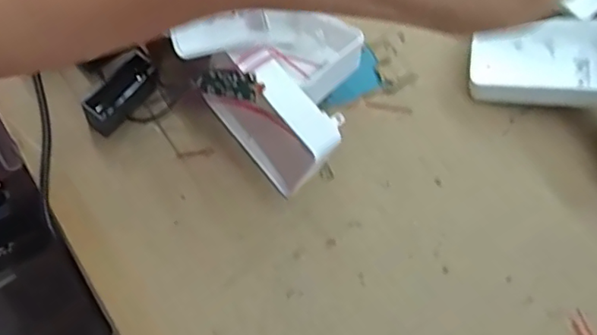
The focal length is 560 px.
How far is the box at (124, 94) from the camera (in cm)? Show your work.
Edge pixels: (90, 126), (153, 63)
Actual size ~ 5.5 cm
Apparent size = sqrt((153 - 90)**2 + (126 - 63)**2) = 89 px
Distance from the camera = focal length * actual size / apparent size = 560 * 5.5 / 89 = 34.6 cm
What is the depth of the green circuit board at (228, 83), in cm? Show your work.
Edge pixels: (199, 79), (259, 88)
Actual size ~ 3.4 cm
Apparent size = sqrt((259 - 199)**2 + (88 - 79)**2) = 61 px
Distance from the camera = focal length * actual size / apparent size = 560 * 3.4 / 61 = 31.2 cm
